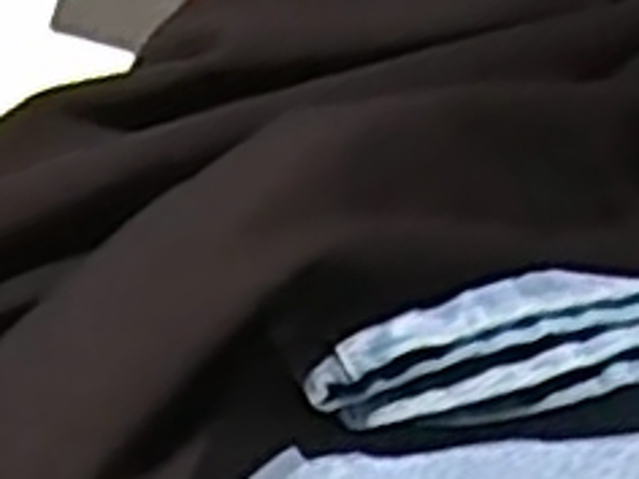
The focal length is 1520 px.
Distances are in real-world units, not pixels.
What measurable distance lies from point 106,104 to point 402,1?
0.100 meters

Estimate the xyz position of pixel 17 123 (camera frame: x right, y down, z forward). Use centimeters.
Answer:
(-9.2, -3.6, 46.0)

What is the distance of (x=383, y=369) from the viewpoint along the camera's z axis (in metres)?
0.366

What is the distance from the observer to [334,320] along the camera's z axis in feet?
1.192

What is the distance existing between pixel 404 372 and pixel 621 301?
55 mm

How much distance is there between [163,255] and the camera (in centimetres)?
36.5

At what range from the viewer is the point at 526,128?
43.0cm

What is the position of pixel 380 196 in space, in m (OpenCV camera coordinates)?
(0.015, -0.011, 0.385)

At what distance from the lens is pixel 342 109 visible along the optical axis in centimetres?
41.1

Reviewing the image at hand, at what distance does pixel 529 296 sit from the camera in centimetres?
37.3

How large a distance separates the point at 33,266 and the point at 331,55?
0.455ft

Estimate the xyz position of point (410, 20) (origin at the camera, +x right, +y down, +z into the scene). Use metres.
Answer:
(0.028, -0.069, 0.487)

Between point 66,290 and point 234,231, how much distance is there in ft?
0.143

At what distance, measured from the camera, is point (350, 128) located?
1.304 feet

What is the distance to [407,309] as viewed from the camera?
36.8 cm

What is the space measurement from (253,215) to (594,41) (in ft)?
0.545

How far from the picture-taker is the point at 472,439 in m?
0.385

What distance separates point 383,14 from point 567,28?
57 mm
